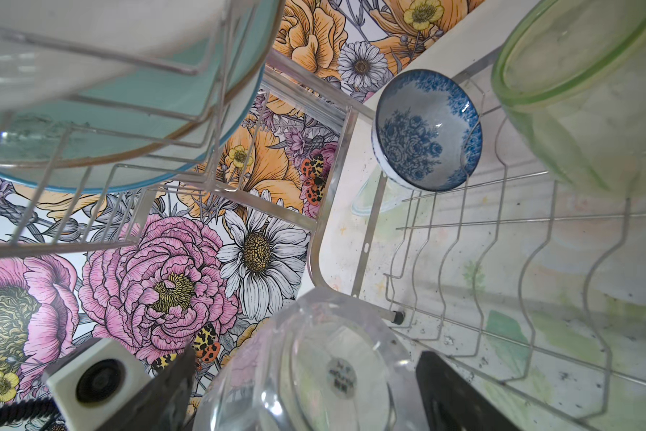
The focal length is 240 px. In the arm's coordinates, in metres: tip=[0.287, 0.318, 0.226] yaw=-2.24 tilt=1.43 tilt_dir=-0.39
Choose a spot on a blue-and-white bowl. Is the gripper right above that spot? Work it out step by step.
Blue-and-white bowl: at (427, 117)
Going straight down, the gripper lands at: (581, 416)
Gap right in the image: about 0.058 m (as if seen from straight overhead; perspective puts the point's pixel left of the landing spot)
Gap up in the image: about 0.249 m
Image right, in the arm's axes = (cos(yaw), sin(yaw)) = (cos(-2.24), sin(-2.24)) = (-0.620, -0.784)
Image up, in the arm's axes = (-sin(yaw), cos(yaw)) = (0.784, -0.620)
Move = gap right * image right + gap up * image up = 0.058 * (-0.620, -0.784) + 0.249 * (0.784, -0.620) = (0.159, -0.200) m
Target = tip + move = (0.287, 0.318) + (0.159, -0.200) = (0.446, 0.118) m
Length of the move = sqrt(0.159^2 + (-0.200)^2) = 0.256 m
Lined up (within 0.02 m)? 0.256 >= 0.02, so no
